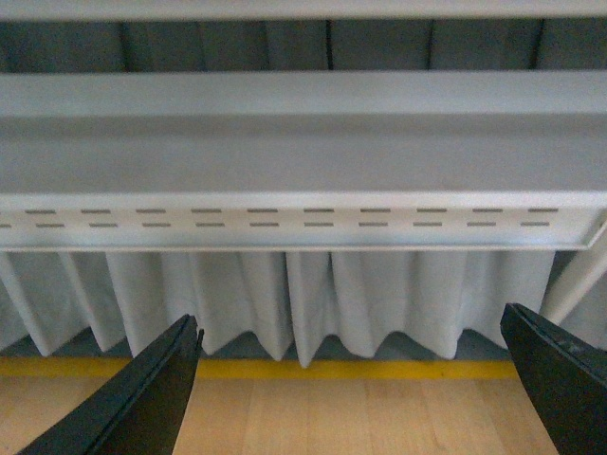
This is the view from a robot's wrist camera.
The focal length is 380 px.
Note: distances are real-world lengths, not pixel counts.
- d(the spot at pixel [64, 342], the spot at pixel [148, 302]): 26.3 centimeters.
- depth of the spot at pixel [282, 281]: 69.3 centimeters.
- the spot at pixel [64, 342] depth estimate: 83.0 centimeters.
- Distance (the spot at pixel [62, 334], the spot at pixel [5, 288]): 14.6 centimeters.
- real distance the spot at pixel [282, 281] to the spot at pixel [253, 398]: 27.5 centimeters.
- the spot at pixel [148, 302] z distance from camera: 74.4 centimeters.
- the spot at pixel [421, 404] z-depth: 74.9 centimeters.
